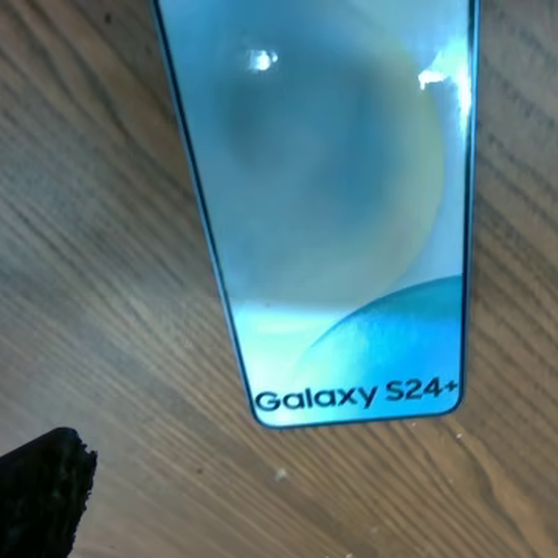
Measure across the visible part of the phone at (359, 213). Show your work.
True span ≈ 7.5 cm
Endpoints: (202, 213), (470, 213)
Span in the image = 470 - 202 = 268 px
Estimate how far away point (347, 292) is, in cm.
15.2
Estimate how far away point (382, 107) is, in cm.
12.6
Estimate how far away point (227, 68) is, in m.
0.121
